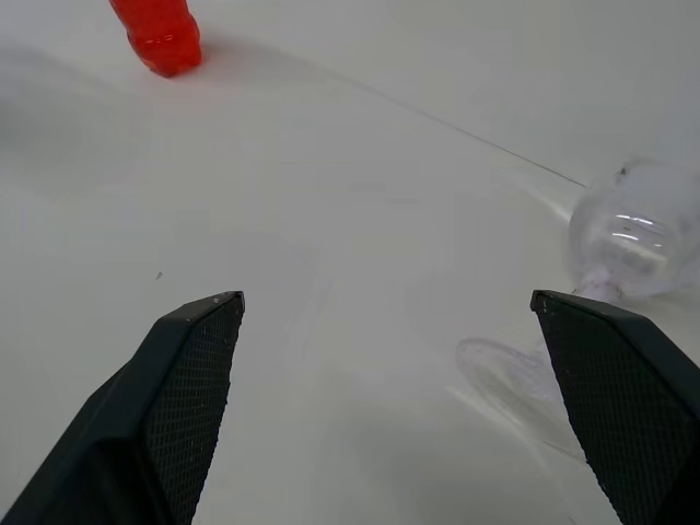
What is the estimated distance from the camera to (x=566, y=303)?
90 millimetres

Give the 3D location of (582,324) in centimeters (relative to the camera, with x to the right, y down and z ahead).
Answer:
(4.6, 1.2, 8.3)

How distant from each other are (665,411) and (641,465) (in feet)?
0.036

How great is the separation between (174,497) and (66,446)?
18mm

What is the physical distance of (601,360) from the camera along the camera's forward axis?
7.7cm

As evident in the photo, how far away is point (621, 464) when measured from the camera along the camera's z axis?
7.1 cm

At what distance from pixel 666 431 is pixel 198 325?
0.074 metres

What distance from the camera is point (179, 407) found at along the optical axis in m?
0.067

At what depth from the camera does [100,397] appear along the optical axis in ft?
0.201

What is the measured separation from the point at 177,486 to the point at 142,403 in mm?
16

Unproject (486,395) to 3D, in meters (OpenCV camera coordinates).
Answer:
(0.064, 0.060, 0.193)

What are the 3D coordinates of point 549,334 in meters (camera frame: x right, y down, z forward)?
(0.046, 0.016, 0.096)

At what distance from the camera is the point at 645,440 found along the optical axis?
0.214 ft

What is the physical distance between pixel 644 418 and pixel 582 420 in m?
0.018

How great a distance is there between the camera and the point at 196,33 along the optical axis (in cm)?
38.7

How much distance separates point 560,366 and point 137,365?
0.268 feet

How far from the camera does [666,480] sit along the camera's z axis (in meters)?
0.061

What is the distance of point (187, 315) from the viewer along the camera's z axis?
78mm
